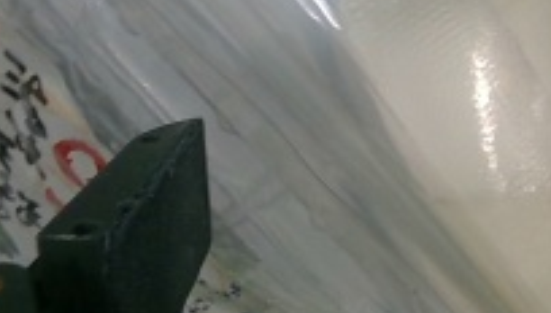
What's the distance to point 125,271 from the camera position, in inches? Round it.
~3 inches
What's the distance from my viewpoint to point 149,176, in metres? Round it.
~0.08 metres
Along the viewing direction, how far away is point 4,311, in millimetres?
~64 millimetres
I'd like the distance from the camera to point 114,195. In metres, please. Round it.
~0.08 metres
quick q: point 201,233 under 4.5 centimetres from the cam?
No
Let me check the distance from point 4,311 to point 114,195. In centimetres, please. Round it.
~2 centimetres
